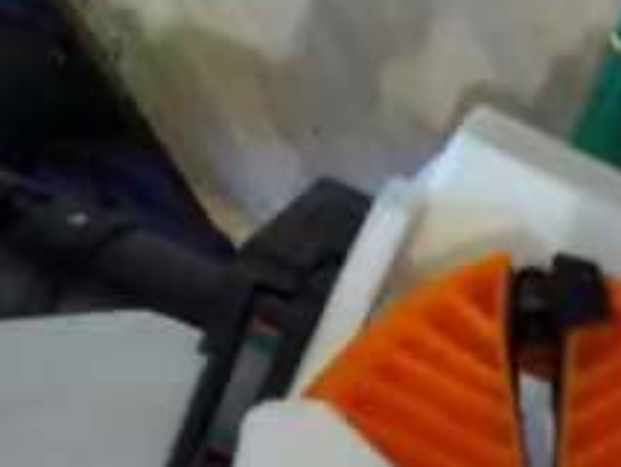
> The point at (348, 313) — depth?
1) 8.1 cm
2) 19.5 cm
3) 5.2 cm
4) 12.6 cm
2
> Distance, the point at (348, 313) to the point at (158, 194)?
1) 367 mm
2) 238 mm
2
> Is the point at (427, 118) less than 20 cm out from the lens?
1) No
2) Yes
1
